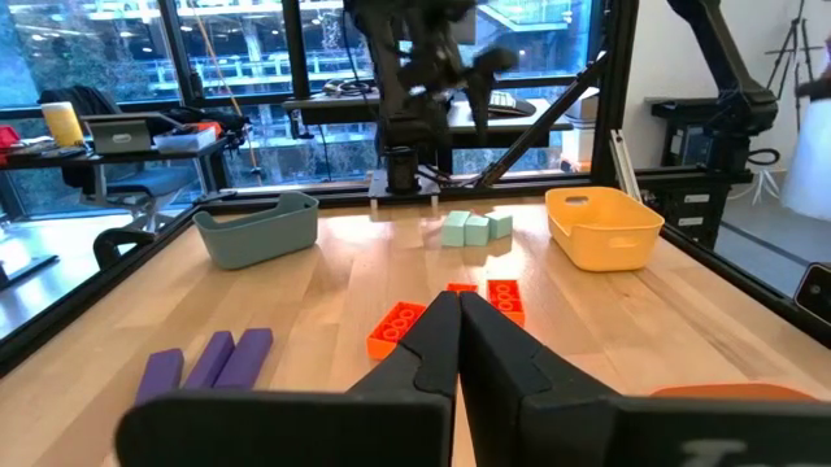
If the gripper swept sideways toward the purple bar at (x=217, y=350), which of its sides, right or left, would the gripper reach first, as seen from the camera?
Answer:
right
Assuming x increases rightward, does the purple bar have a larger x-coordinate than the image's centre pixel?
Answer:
no
